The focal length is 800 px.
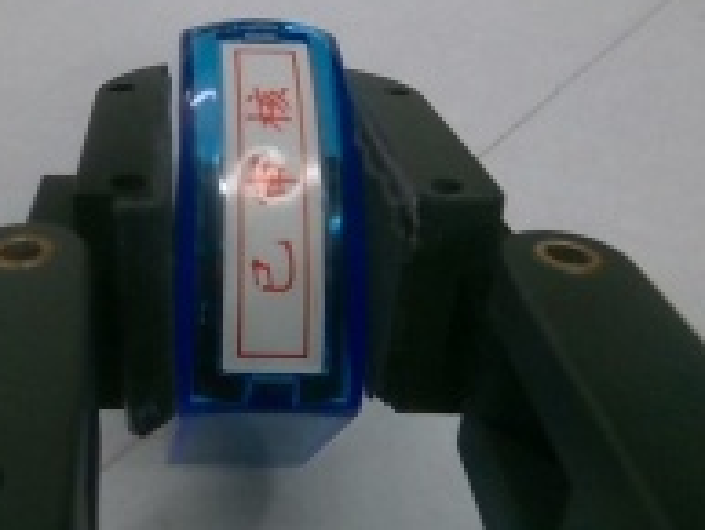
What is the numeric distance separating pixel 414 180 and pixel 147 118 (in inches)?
1.33

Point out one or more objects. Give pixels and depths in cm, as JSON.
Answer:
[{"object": "blue stamp", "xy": [268, 254], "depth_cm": 9.1}]

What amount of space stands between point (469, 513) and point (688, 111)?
9.8 centimetres

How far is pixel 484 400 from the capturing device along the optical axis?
8.8cm

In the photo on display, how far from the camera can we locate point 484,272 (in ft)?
0.295

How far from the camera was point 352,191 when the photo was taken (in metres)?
0.095

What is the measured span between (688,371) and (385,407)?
0.079 metres

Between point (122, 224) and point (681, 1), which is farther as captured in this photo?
point (681, 1)

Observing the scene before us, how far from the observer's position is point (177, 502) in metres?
0.131

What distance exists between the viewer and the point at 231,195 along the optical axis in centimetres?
9.0

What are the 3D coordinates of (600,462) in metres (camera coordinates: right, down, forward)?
(0.018, 0.014, 0.064)

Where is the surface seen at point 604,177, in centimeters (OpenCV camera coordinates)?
(5.0, -1.8, 17.2)

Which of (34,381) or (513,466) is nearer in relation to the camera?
(34,381)

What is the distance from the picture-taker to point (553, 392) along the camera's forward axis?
0.072 metres

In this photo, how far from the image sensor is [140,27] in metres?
0.158

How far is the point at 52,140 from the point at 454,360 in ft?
0.303

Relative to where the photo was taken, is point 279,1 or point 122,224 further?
point 279,1

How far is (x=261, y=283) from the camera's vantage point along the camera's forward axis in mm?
91
